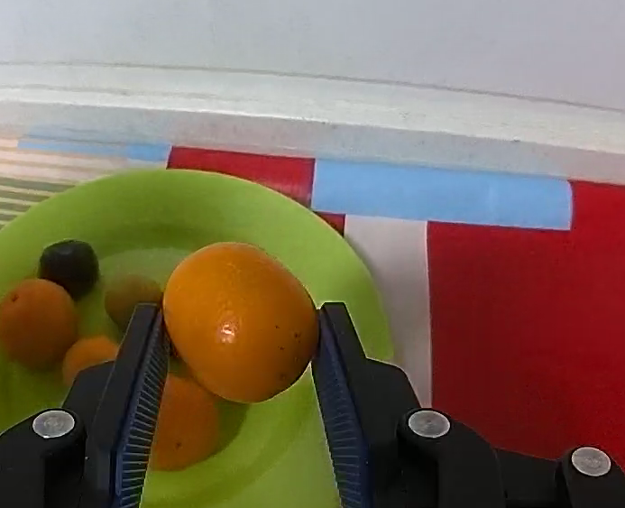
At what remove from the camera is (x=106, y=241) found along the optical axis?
11.08 inches

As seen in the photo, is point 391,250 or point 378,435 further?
point 391,250

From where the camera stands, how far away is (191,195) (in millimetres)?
296

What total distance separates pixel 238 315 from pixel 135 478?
3.6 cm

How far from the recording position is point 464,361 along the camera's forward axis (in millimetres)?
260

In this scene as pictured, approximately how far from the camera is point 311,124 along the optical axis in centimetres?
30.4

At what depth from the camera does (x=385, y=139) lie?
307 millimetres

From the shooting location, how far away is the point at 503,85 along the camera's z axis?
29.0 cm

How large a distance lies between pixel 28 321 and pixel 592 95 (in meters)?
0.320

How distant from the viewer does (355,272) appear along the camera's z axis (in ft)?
0.874

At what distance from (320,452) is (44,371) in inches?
5.17

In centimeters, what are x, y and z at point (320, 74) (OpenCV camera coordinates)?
(0.6, -9.9, 29.7)

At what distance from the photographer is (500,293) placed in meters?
0.283

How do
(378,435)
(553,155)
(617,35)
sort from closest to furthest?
(378,435) < (617,35) < (553,155)

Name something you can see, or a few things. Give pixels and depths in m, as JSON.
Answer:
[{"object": "patterned mat", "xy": [592, 317], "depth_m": 0.273}, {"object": "dark fruit", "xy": [69, 263], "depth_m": 0.250}, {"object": "large orange", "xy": [241, 335], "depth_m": 0.100}]

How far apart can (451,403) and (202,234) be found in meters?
0.152

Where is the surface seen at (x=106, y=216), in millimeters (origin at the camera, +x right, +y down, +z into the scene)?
(-110, -19, 285)

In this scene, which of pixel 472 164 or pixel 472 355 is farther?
pixel 472 164
